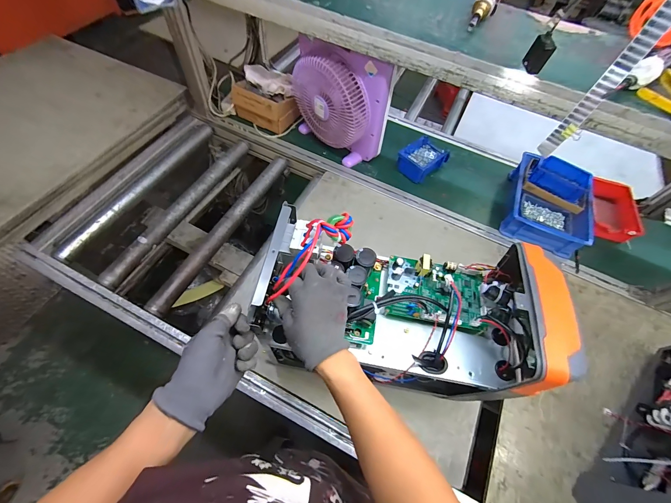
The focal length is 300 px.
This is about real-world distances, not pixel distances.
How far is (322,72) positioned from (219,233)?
0.506m

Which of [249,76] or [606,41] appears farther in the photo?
[249,76]

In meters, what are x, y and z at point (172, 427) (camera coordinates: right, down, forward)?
(-0.168, 0.181, 0.308)

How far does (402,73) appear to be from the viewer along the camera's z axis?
52.83 inches

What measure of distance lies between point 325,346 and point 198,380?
14.5 centimetres

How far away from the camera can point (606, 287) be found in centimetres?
80.8

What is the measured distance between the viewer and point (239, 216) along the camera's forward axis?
34.04 inches

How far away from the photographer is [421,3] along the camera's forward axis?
27.35 inches

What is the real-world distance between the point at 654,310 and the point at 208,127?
56.67 inches

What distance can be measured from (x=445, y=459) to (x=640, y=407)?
0.442 m

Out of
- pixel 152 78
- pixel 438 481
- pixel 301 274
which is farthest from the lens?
pixel 152 78

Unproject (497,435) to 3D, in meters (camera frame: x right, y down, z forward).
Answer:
(0.337, 0.383, 0.621)

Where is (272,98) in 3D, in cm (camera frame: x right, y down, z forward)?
(-19.9, -48.5, 94.6)

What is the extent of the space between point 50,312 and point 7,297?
0.881ft

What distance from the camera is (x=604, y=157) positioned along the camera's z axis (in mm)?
1137

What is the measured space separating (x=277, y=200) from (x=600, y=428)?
1612 millimetres

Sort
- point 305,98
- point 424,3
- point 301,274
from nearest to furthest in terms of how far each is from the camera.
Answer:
1. point 301,274
2. point 424,3
3. point 305,98

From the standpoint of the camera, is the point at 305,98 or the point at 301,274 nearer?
the point at 301,274

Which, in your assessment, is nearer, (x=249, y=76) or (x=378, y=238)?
(x=378, y=238)

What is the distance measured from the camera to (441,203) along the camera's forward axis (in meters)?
0.954

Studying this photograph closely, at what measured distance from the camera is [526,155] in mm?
946

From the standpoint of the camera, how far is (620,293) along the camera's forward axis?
2.631ft

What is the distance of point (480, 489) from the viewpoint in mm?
588
